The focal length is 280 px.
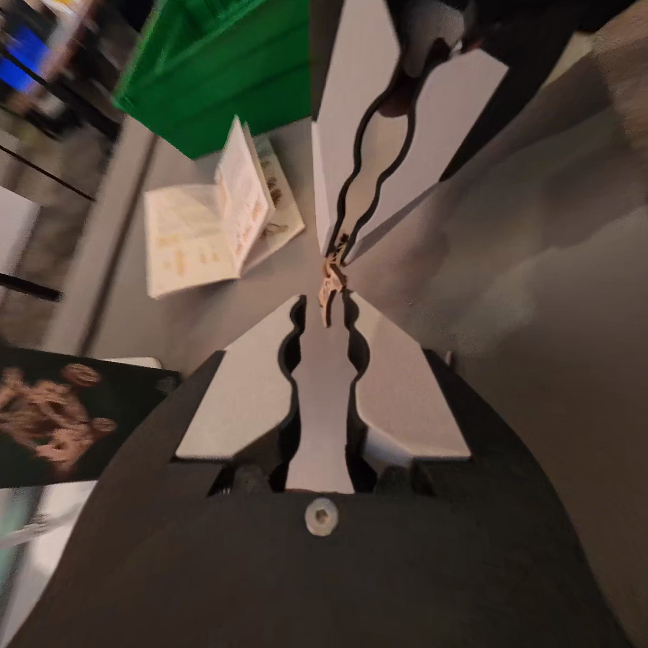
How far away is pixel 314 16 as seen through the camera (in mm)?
102

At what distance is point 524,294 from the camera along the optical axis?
0.162 m

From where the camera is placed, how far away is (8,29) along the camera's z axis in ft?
5.488

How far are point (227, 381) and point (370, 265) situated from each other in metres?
0.164

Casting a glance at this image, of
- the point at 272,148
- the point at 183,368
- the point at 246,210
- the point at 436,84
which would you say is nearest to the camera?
the point at 436,84

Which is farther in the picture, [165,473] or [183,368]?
[183,368]

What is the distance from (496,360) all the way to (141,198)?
22.42 inches

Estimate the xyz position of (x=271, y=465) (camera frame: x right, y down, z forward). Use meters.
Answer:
(-0.014, 0.037, 0.074)

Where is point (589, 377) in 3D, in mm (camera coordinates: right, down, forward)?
(131, 26, 138)

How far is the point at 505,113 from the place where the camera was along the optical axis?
4.22 inches

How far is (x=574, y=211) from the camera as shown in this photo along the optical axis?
0.163 metres

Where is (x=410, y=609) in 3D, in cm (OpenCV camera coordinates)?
(1.2, 4.1, 4.0)

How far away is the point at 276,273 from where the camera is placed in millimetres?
266

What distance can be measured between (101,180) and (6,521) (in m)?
3.462

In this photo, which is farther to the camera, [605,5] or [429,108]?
[605,5]

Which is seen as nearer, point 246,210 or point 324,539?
point 324,539

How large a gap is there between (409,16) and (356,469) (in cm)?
22.5

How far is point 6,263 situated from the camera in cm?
318.0

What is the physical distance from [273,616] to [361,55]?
0.520 ft

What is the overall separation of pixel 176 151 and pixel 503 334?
0.544 m

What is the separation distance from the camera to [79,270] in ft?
1.686

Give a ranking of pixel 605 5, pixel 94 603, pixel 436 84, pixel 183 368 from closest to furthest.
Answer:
pixel 94 603 → pixel 436 84 → pixel 605 5 → pixel 183 368

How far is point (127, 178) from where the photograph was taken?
0.534 metres
